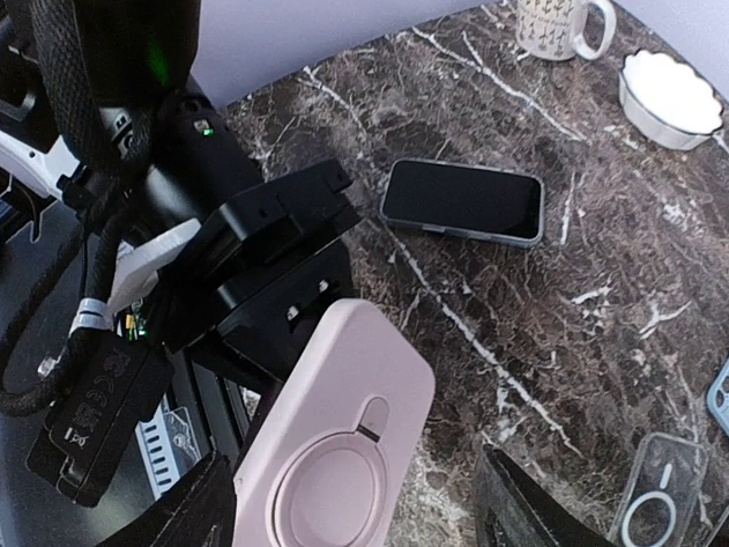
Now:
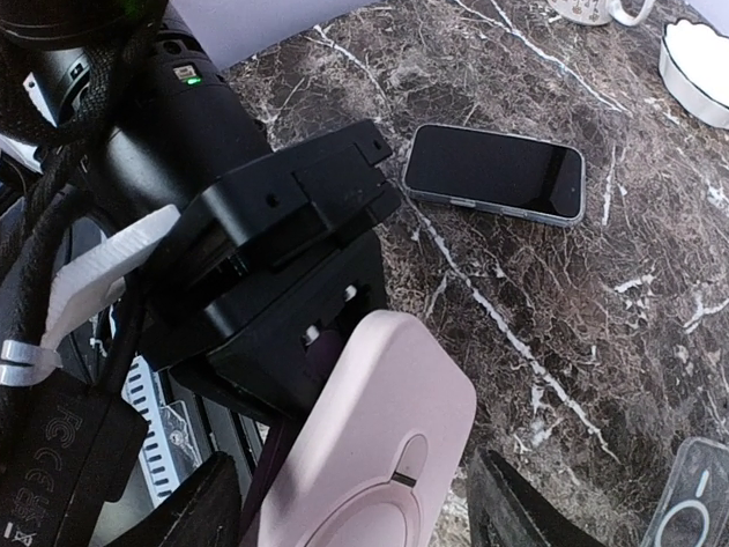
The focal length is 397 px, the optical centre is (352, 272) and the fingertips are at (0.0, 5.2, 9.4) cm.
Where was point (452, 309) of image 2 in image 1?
[424, 322]
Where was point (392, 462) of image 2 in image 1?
[357, 416]
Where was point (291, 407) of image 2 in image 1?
[279, 370]
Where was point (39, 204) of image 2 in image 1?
[95, 216]
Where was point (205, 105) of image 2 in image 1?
[216, 149]
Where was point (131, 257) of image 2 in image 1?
[168, 251]
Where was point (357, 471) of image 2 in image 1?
[327, 418]
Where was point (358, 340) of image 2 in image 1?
[327, 317]
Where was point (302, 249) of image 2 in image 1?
[284, 249]
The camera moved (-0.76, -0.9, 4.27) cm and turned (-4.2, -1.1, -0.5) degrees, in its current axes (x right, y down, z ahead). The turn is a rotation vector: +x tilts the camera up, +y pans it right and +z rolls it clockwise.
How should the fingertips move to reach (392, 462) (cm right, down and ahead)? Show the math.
In image 1: (357, 416)
Lens distortion: too large to triangulate
Estimated depth ≈ 10.6 cm
Right of the camera ≈ 1.2 cm
Down from the camera ≈ 5.5 cm
From the fingertips = (right, down, depth) − fingertips = (1.2, 5.5, 10.6) − (0.0, 5.2, 9.4) = (1.2, 0.3, 1.2) cm
Between the fingers? maybe
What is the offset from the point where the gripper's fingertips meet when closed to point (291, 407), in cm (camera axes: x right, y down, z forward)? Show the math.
In image 1: (279, 370)
Lens distortion: small
With the camera's turn undone = (279, 370) rotated by (4.2, 1.1, 0.5) degrees = (287, 339)
Disparity in y = 339 − 407 = -68 px
Pixels from centre = 339 − 272 = 67 px
Depth = (focal length × move down − pixels from centre × move ahead) ÷ disparity = (397 × (-0.9) − 67 × 4.27) ÷ (-68) = (-357.3 − 286.09) ÷ (-68) = -643.39 ÷ (-68) = 9.5 cm
Right of the camera ≈ -1.5 cm
Down from the camera ≈ 3.4 cm
From the fingertips = (right, down, depth) − fingertips = (-1.5, 3.4, 9.5) − (0.0, 5.2, 9.4) = (-1.5, -1.8, 0.1) cm
Between the fingers? maybe
